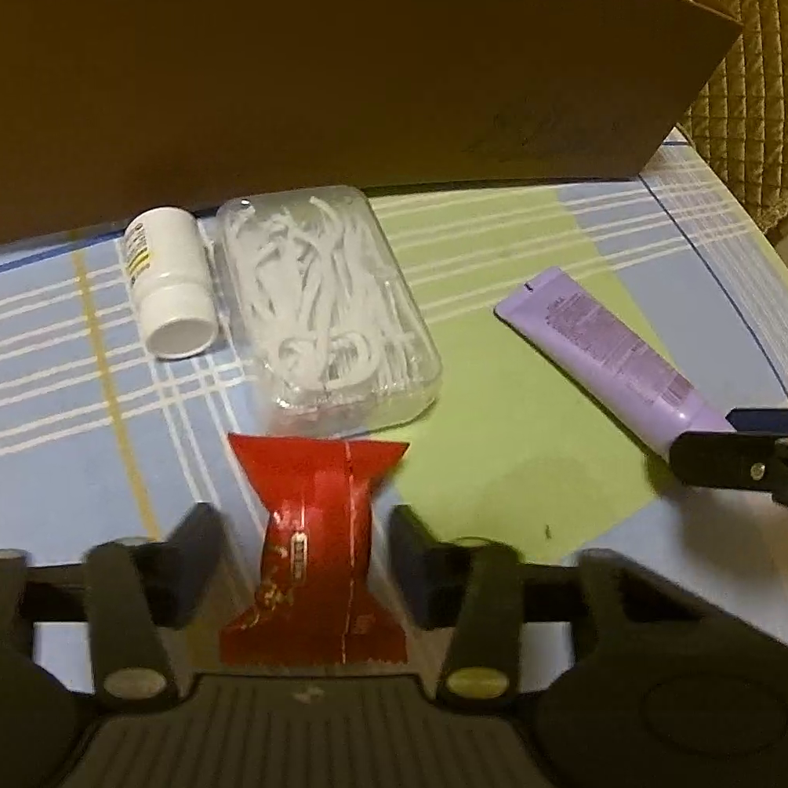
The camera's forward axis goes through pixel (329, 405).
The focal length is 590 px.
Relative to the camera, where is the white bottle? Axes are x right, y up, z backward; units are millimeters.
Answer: (-45, 29, -181)
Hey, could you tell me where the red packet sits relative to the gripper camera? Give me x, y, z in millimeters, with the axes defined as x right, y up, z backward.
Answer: (2, -43, -139)
